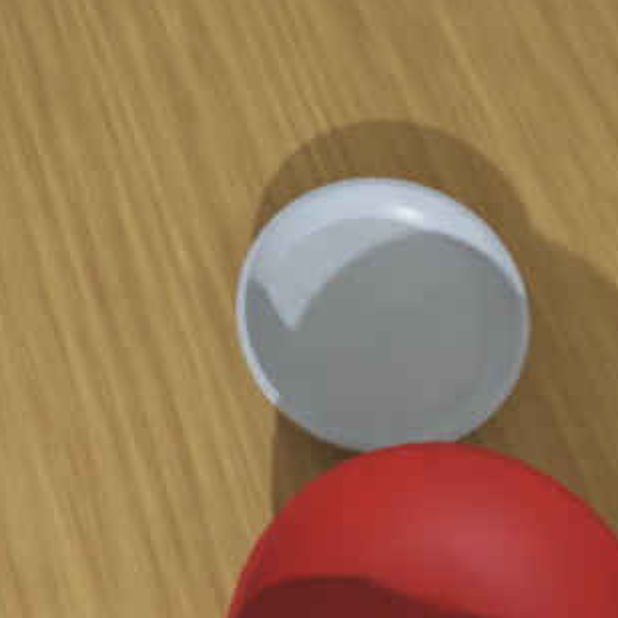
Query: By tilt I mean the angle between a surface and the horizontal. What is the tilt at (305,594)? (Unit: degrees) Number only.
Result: 42
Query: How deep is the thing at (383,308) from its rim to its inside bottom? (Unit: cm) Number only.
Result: 1.6
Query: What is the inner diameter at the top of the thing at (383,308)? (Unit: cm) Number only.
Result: 11.3
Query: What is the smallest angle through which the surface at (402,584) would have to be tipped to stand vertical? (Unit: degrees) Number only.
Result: 81
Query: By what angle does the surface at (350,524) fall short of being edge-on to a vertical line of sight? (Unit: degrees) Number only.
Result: 39
